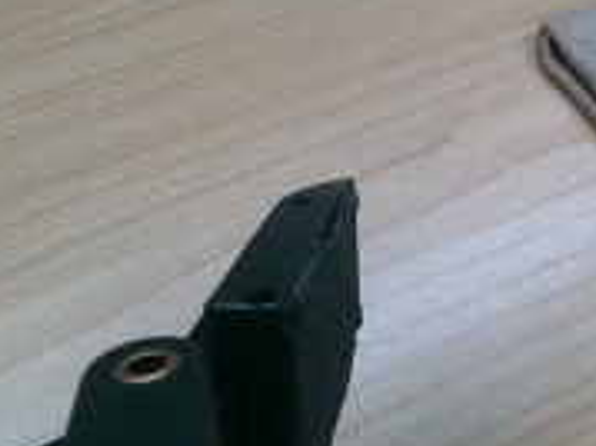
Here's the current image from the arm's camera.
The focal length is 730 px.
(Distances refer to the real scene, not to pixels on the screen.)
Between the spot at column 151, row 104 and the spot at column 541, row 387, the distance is 11.4 cm.
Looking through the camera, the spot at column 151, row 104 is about 18.7 cm away.
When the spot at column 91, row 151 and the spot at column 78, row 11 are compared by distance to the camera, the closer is the spot at column 91, row 151.
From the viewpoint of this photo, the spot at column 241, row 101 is 18.7 cm away.
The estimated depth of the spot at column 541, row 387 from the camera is 14.1 cm.
